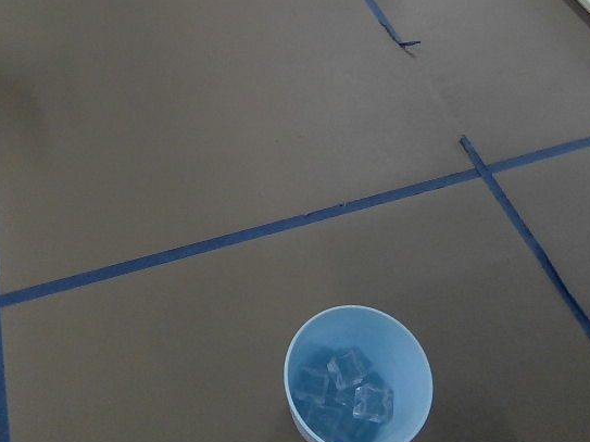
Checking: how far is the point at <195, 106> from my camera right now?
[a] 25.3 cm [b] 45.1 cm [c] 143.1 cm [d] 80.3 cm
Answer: b
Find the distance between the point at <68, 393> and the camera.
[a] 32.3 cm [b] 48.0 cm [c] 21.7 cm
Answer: a
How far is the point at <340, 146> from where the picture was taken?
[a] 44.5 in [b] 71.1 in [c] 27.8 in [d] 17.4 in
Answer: d
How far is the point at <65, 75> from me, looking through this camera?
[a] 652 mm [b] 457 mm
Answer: b
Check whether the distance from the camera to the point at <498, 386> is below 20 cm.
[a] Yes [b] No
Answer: b
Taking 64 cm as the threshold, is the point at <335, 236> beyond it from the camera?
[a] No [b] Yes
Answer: a
